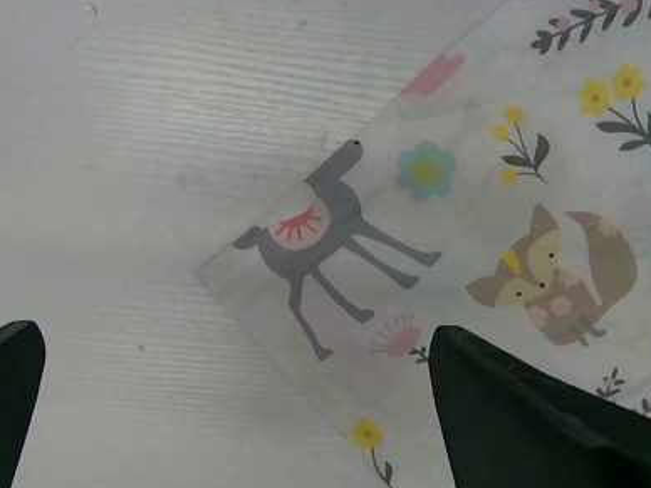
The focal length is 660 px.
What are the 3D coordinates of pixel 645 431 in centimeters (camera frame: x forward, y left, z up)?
(8.9, -4.1, -2.5)

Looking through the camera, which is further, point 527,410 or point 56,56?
point 56,56

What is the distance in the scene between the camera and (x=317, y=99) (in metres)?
0.286

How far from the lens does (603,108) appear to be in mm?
291

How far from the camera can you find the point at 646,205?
0.971 ft

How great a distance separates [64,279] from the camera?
0.957 ft

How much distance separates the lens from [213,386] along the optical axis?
30.0 cm

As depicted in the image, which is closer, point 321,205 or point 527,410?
point 527,410

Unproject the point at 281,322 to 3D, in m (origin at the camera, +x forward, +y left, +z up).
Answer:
(0.298, 0.021, -0.036)

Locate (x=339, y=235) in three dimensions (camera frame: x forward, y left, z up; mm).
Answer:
(294, -6, 4)

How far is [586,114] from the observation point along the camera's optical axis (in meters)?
0.291

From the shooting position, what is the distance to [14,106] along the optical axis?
282 mm

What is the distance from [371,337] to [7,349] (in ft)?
0.643

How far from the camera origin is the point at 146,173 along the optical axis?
0.288 metres

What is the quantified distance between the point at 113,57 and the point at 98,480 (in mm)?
198

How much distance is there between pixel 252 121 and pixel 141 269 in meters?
0.083

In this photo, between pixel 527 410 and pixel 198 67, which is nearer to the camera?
pixel 527 410

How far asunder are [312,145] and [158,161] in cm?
6.9

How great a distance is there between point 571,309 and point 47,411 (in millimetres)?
246

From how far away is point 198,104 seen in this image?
0.285m

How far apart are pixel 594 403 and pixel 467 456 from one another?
34 millimetres
